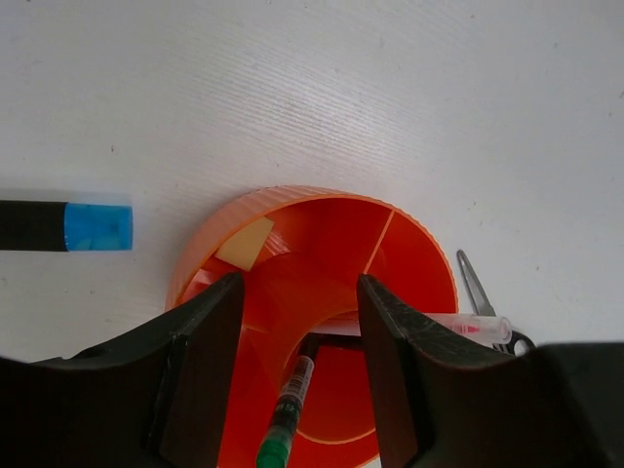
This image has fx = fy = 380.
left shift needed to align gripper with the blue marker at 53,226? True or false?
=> true
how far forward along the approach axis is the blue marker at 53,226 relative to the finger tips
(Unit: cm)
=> The axial distance from the jaws to the blue marker at 53,226 is 4.9 cm.
